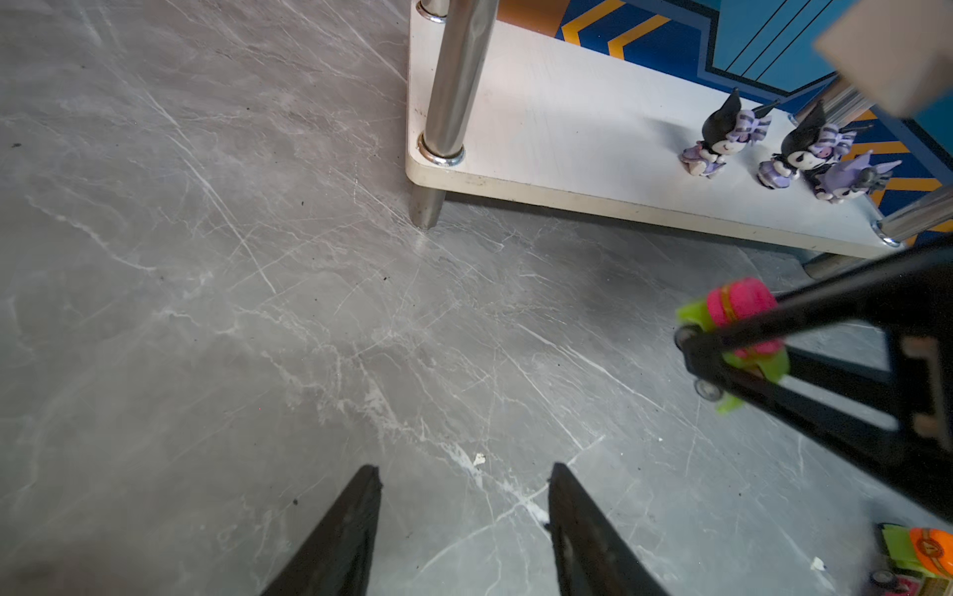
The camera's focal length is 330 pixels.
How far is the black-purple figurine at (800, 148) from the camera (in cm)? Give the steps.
Physical size ~ 3.6 cm
Endpoints: (787, 135), (819, 166)
Size in pixels = sqrt((819 - 787)**2 + (166 - 135)**2) = 45 px
Distance from the camera = focal length * physical size / size in pixels = 330 * 3.6 / 45 = 26.4 cm
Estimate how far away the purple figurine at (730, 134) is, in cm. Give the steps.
Physical size ~ 3.5 cm
Endpoints: (710, 115), (744, 147)
Size in pixels = sqrt((744 - 710)**2 + (147 - 115)**2) = 47 px
Distance from the camera = focal length * physical size / size in pixels = 330 * 3.5 / 47 = 24.6 cm
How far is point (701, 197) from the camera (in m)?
0.27
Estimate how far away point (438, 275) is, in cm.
24.8
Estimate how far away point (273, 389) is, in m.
0.18
